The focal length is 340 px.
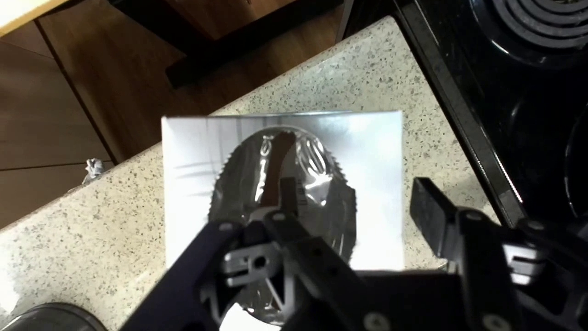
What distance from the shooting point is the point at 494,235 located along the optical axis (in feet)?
0.368

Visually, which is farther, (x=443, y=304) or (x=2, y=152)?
(x=2, y=152)

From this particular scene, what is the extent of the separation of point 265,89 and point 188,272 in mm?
341

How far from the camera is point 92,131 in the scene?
1196mm

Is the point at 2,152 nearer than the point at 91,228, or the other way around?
the point at 91,228

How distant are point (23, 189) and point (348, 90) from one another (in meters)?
0.823

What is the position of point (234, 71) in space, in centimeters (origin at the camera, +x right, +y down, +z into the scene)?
(-23.0, -35.4, 126.5)

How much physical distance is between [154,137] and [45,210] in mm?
894

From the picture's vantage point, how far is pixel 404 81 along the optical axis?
401mm

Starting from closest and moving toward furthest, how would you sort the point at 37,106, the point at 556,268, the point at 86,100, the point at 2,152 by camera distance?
the point at 556,268 < the point at 2,152 < the point at 37,106 < the point at 86,100

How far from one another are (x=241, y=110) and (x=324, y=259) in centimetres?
34.5

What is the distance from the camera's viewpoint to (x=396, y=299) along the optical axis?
0.086 meters

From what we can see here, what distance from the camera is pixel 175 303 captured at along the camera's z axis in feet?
0.274

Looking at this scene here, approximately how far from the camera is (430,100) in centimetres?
40.1

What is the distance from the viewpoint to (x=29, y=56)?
1092 millimetres

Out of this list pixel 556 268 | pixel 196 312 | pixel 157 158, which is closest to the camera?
pixel 196 312

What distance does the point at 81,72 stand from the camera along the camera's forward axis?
1277mm

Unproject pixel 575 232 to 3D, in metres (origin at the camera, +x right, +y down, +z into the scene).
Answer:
(0.239, 0.057, 0.289)

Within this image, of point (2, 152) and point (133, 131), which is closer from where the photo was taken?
point (2, 152)

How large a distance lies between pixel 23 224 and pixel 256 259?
47.1 centimetres

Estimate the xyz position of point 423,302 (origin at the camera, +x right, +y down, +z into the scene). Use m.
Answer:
(0.032, 0.035, 0.086)

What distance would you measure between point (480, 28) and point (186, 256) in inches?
14.52

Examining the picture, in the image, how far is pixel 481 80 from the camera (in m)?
0.348
